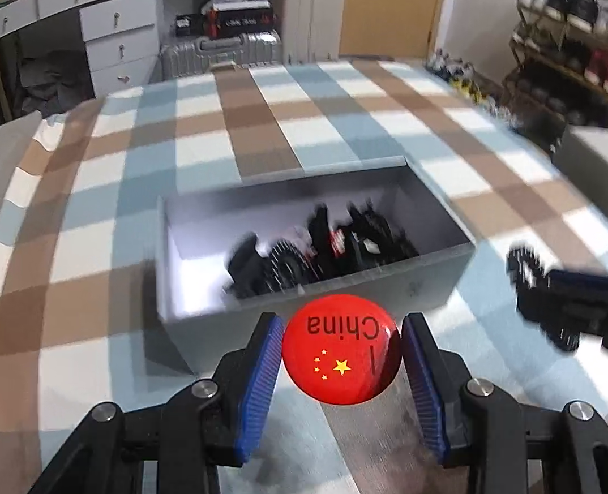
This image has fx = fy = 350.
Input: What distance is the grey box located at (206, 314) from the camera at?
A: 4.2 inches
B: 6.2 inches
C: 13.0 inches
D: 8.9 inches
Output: B
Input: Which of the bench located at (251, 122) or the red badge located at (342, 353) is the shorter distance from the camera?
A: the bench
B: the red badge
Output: B
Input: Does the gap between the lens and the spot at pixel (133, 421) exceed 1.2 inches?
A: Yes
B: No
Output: A
